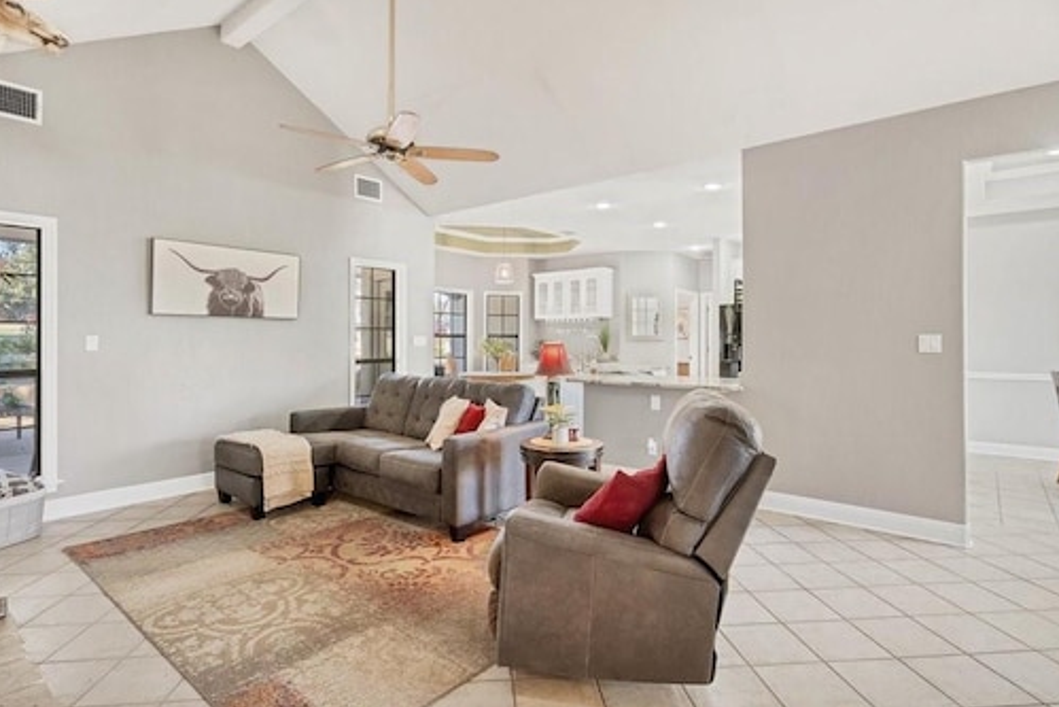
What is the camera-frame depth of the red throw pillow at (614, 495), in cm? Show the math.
Edge pixels: (665, 457), (596, 527)
True size parallel to the image plane ≈ 36.3 cm
Size in the image = √((665 − 596)² + (527 − 457)²) = 98 px
Focal length ≈ 570 px
Distance = focal length × true size / size in the image = 570 × 36.3 / 98 = 211.1 cm
